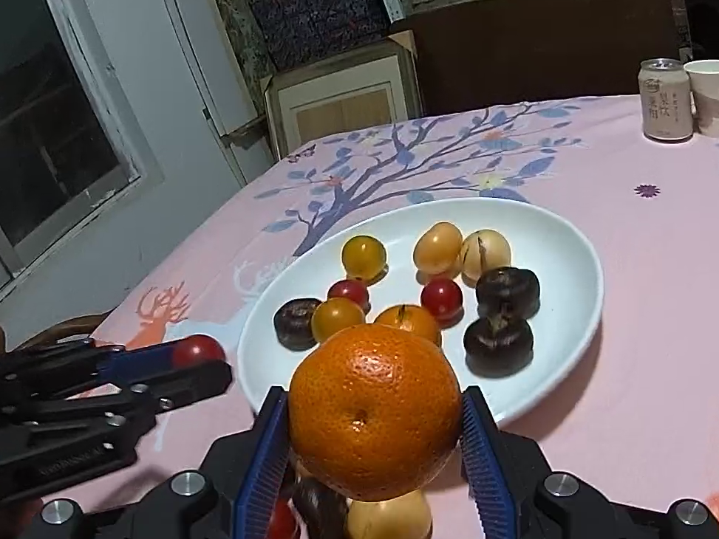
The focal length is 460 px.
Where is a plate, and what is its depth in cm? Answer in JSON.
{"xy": [564, 261], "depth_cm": 30.1}
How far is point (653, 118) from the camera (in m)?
0.432
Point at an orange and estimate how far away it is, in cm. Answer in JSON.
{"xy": [375, 394], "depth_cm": 10.4}
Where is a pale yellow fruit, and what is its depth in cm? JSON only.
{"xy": [392, 528], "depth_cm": 18.3}
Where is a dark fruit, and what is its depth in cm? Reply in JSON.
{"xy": [293, 317], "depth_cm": 33.5}
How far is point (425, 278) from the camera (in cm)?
36.3
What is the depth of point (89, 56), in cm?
115.1
